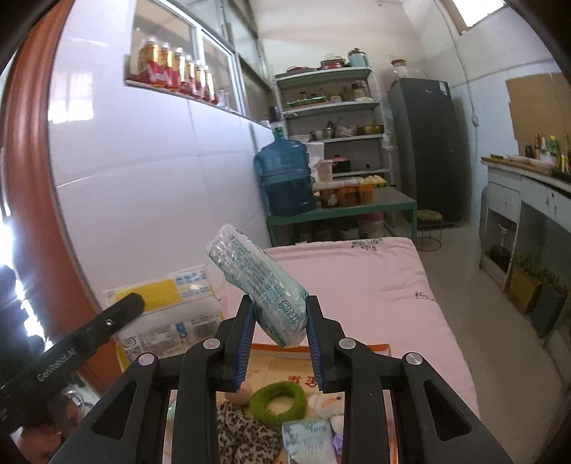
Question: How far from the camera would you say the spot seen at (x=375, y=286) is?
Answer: Approximately 452 millimeters

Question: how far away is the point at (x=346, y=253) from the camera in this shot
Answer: Approximately 603 millimeters

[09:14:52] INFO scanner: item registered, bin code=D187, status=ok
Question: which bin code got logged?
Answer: D187

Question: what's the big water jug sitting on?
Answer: a table at the back

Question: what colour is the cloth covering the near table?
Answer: pale pink

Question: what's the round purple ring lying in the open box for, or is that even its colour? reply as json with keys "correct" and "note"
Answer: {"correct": false, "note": "the ring in the box is green, not purple, and its use isn't clear"}

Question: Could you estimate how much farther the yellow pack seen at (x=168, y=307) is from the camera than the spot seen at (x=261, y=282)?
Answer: Approximately 45 millimeters

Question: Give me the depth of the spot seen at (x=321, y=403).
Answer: Approximately 199 millimeters

